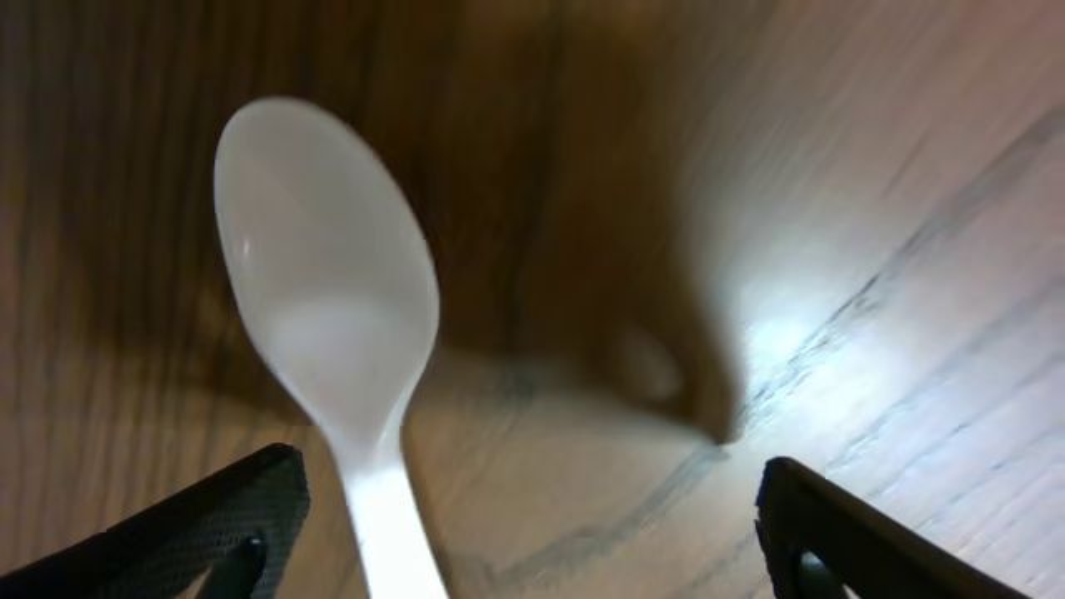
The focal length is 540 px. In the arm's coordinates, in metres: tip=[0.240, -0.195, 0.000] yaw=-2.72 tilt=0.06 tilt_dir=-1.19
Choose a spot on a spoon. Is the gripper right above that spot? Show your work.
Spoon: pixel (333, 316)
Spot straight below the gripper: (526, 450)
Error right in the picture ≈ -0.034 m
Error up in the picture ≈ 0.029 m
Picture right, in the arm's axes = (cos(yaw), sin(yaw)) = (cos(-2.72), sin(-2.72)) = (-0.912, -0.409)
Picture up, in the arm's axes = (-sin(yaw), cos(yaw)) = (0.409, -0.912)
Move = error right × picture right + error up × picture up = -0.034 × (-0.912, -0.409) + 0.029 × (0.409, -0.912) = (0.043, -0.013) m
Target = tip + move = (0.240, -0.195) + (0.043, -0.013) = (0.283, -0.208) m
Distance to move = √(0.043² + (-0.013)²) = 0.045 m
Lined up (within 0.02 m)? 0.045 ≥ 0.02, so no
